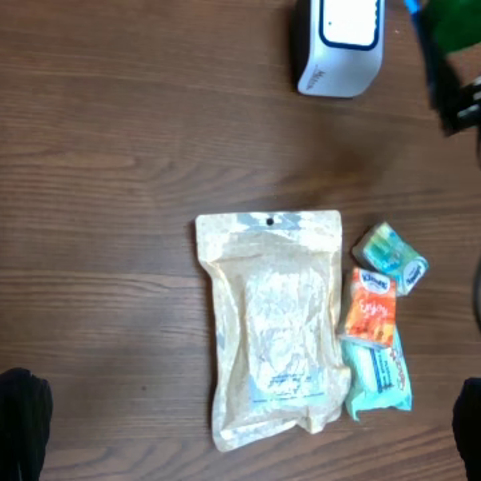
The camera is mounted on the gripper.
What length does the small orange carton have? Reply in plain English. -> From one end to the other, the small orange carton is roughly 7.6 centimetres.
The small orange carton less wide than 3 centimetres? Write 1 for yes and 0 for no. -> 0
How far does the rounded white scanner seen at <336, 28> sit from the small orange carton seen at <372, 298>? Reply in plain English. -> Going straight from the small orange carton seen at <372, 298> to the rounded white scanner seen at <336, 28> covers 29.1 centimetres.
